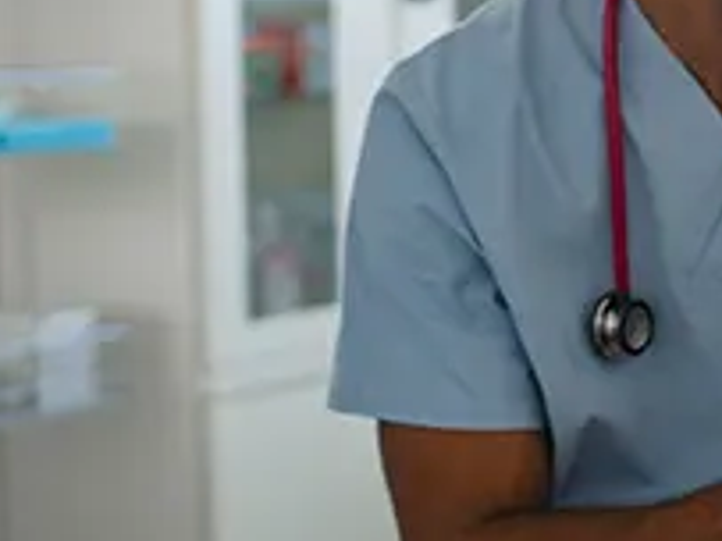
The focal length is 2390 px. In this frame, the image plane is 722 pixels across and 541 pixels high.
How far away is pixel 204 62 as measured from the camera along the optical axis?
3.10 m

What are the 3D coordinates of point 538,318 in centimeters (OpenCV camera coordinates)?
(12, 3, 162)

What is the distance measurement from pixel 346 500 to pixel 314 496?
72mm

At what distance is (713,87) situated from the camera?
5.45 feet

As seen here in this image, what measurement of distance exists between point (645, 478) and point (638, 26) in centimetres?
32

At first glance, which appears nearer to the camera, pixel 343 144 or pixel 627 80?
pixel 627 80

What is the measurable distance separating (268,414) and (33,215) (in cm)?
41

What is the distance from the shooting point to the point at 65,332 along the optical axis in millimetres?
3031

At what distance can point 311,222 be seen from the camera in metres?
3.35

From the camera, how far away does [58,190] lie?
3247 mm

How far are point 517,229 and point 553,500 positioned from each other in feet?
0.63

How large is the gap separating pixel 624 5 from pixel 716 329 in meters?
0.24

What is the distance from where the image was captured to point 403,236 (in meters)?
1.65

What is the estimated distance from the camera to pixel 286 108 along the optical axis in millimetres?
3280

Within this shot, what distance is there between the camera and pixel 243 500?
322cm

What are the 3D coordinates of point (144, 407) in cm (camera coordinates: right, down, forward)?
(-28, 18, 320)

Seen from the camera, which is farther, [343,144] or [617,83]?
[343,144]

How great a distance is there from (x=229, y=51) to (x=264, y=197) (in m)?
0.23

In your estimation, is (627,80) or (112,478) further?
(112,478)

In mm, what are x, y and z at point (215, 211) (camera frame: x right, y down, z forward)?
(-187, -76, 3138)

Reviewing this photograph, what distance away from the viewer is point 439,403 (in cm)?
162
